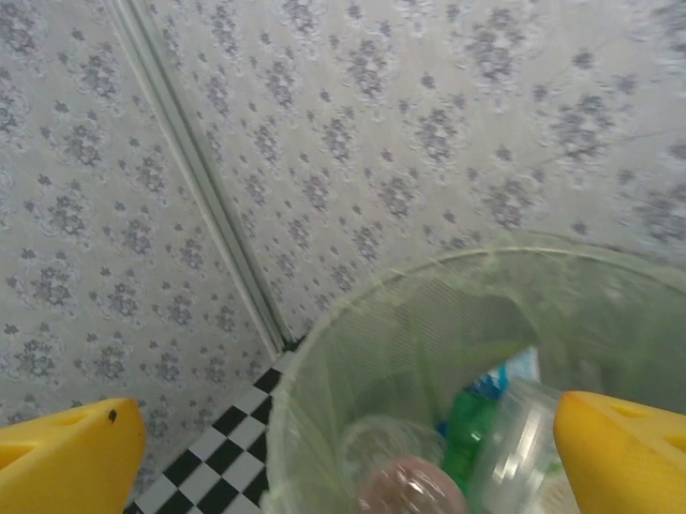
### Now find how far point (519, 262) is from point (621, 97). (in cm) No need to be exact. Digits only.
13

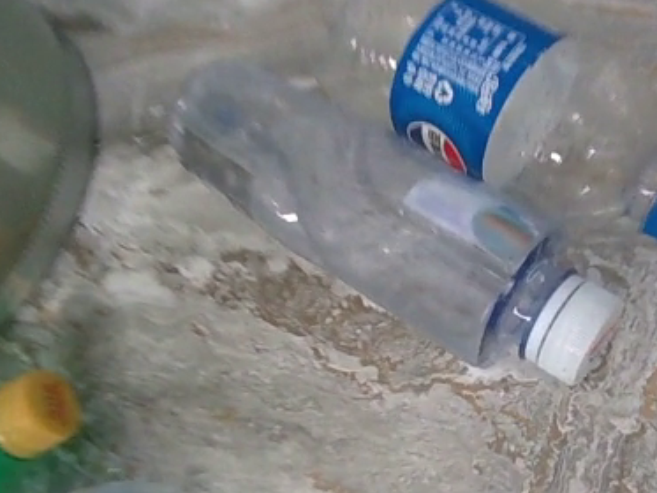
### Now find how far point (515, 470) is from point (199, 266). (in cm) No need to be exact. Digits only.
16

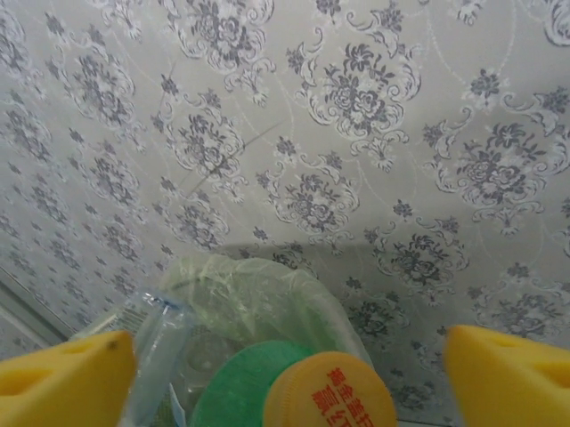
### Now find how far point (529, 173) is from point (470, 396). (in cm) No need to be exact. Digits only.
15

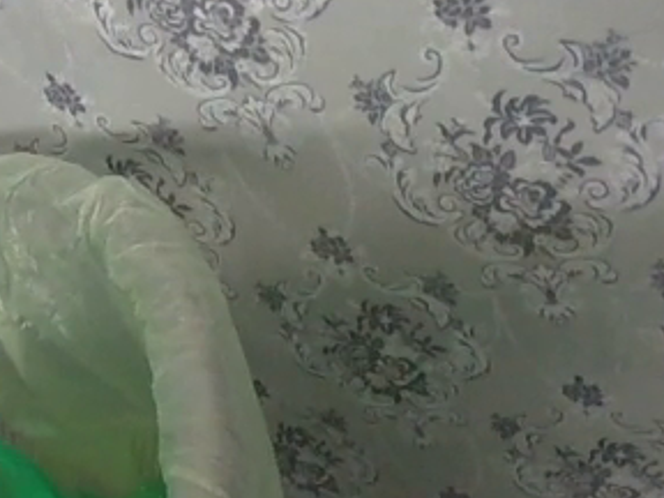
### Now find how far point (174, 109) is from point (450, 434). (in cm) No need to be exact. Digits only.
15

